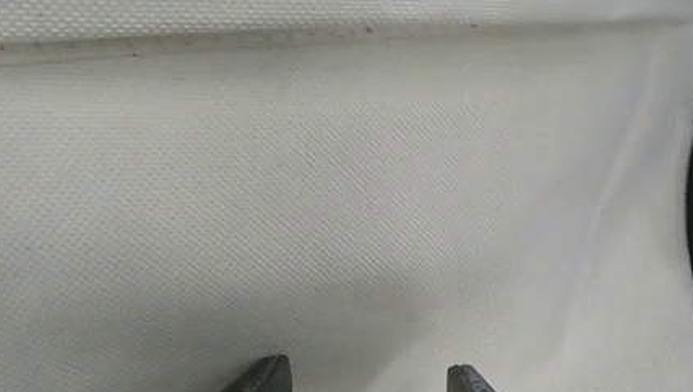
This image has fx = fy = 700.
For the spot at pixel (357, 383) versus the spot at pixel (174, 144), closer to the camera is the spot at pixel (174, 144).
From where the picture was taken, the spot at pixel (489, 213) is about 17.6 centimetres away.
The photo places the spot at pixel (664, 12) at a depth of 20.7 centimetres.
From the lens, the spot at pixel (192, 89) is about 14.0 centimetres away.
